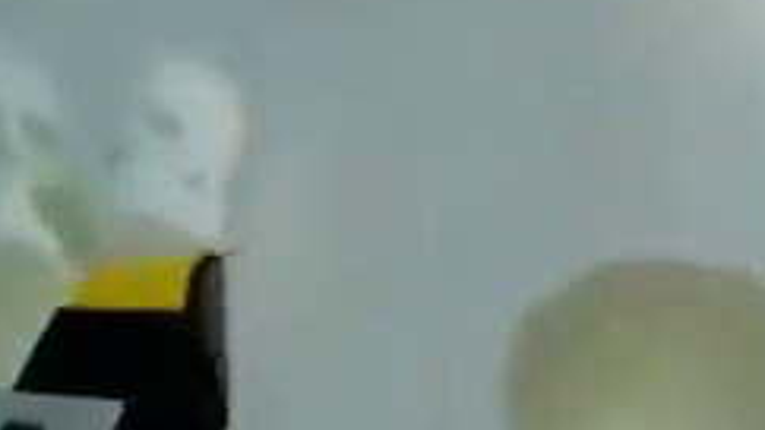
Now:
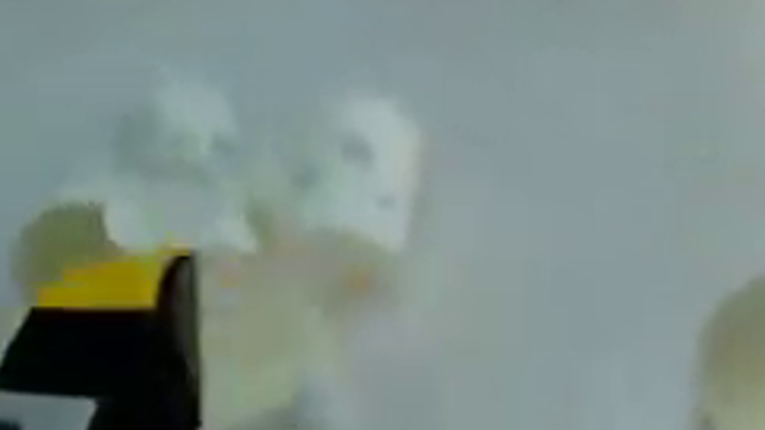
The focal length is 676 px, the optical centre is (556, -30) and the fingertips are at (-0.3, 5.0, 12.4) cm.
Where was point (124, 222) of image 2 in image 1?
out of view
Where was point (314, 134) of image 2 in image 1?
[126, 108]
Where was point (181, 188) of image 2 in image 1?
out of view
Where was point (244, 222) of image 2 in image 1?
[32, 208]
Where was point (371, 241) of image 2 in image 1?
[176, 224]
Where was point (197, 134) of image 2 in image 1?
[8, 114]
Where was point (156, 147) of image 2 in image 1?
out of view
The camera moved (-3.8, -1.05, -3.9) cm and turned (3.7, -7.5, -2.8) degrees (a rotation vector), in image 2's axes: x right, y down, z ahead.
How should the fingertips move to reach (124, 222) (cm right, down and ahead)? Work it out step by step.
In image 1: out of view, so can't triangulate
Depth by eye ≈ 19.8 cm
Right of the camera ≈ -15.9 cm
Down from the camera ≈ 9.3 cm
Offset = (right, down, depth) − fingertips = (-15.9, 9.3, 19.8) − (-0.3, 5.0, 12.4) = (-15.6, 4.3, 7.4) cm
Between the fingers? no
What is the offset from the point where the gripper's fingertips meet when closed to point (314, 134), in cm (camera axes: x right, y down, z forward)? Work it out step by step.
In image 1: (126, 108)
Lens distortion: too large to triangulate
Depth by eye ≈ 29.9 cm
Right of the camera ≈ -11.5 cm
Down from the camera ≈ 7.8 cm
Offset = (right, down, depth) − fingertips = (-11.5, 7.8, 29.9) − (-0.3, 5.0, 12.4) = (-11.2, 2.8, 17.5) cm
Between the fingers? no
